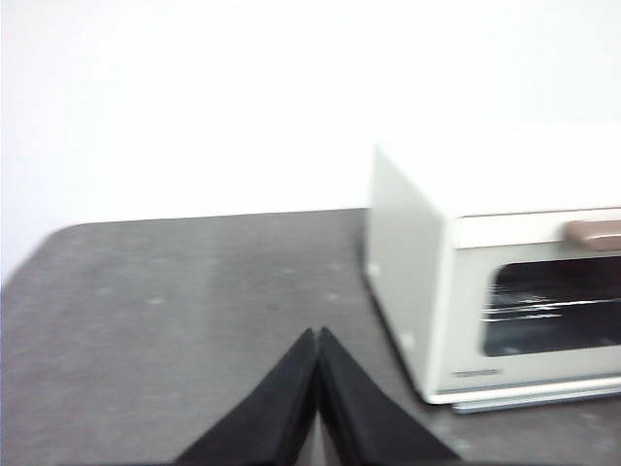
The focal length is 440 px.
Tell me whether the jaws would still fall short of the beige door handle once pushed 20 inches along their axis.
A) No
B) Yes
A) No
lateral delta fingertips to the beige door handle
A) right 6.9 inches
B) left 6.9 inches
A) right 6.9 inches
